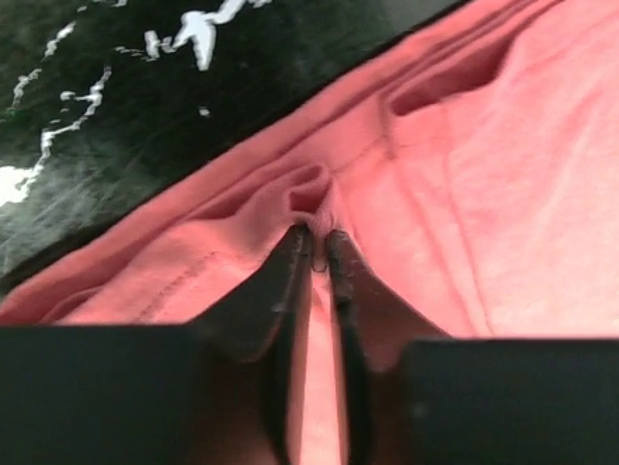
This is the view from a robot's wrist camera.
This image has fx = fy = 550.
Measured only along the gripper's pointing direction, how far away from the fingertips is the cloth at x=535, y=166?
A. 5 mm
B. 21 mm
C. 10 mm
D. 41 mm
D
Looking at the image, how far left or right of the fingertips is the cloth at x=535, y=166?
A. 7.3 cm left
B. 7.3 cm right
B
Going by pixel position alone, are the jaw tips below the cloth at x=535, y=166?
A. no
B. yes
B
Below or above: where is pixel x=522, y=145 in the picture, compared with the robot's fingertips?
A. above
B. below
A
